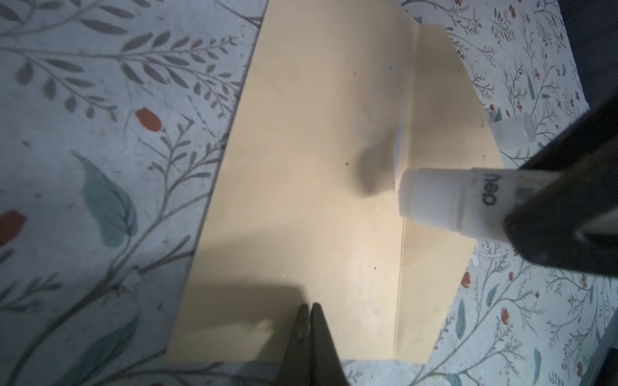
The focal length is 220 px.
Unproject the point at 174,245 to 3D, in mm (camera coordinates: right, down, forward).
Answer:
(-50, 18, 81)

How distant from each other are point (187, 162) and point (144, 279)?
0.138 feet

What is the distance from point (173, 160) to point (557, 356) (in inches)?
13.55

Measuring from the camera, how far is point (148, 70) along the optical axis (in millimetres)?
85

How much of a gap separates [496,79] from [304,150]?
0.243 m

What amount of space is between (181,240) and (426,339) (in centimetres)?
13.9

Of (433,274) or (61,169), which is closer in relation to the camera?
(61,169)

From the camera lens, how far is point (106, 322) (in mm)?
70

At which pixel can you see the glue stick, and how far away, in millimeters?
(434, 200), 85 millimeters

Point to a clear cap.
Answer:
[511,130]

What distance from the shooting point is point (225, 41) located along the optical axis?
0.328 ft

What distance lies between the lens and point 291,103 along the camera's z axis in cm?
10.8

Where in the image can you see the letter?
(400, 126)

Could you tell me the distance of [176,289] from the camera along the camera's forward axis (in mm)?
79

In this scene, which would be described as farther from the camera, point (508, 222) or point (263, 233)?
point (263, 233)

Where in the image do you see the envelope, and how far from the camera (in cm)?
(301, 167), 10.6 cm

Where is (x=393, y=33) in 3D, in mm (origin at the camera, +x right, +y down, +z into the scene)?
(59, -104, 151)

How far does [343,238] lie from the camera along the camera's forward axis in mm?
112

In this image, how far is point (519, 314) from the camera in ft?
0.597

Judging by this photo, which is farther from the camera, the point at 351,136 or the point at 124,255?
the point at 351,136

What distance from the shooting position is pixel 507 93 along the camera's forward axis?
9.04 inches
